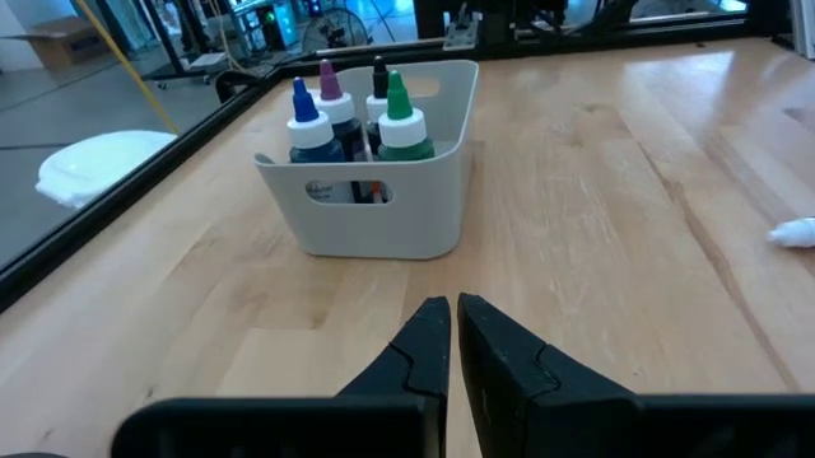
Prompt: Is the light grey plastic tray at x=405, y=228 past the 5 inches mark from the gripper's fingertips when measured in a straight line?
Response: yes

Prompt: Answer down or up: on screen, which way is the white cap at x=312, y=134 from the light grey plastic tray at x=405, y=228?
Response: up

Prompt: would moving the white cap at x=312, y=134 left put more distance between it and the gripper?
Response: yes

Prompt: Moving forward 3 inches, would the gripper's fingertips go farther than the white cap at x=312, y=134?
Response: no

